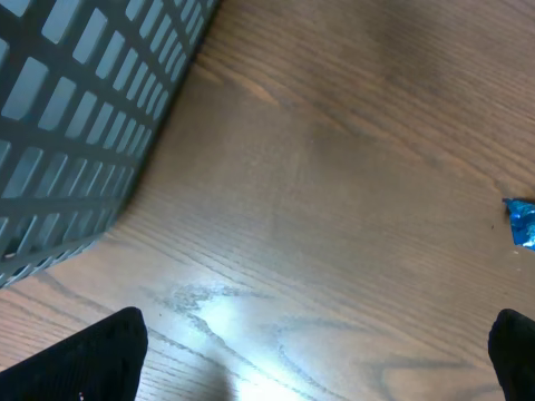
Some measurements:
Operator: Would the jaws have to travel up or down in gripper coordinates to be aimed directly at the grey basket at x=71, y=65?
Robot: up
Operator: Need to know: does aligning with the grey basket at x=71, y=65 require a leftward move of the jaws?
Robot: yep
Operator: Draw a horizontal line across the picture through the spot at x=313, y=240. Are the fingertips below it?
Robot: yep
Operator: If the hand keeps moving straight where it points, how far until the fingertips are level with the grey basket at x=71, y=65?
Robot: about 0.117 m
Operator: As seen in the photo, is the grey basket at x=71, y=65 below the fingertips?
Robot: nope
